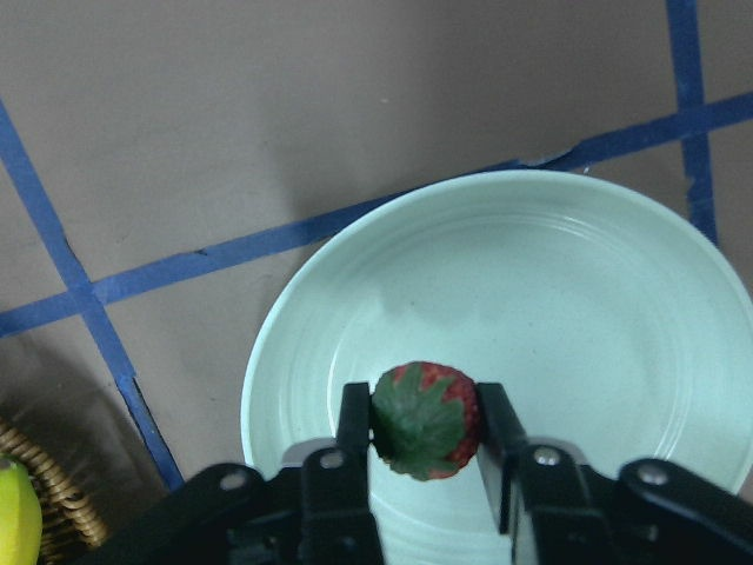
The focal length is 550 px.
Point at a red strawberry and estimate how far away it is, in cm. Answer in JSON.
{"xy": [425, 423], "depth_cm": 13.9}
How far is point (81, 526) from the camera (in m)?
0.199
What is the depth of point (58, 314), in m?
0.212
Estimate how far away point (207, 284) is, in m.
0.210
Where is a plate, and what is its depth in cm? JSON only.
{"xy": [560, 287], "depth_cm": 20.9}
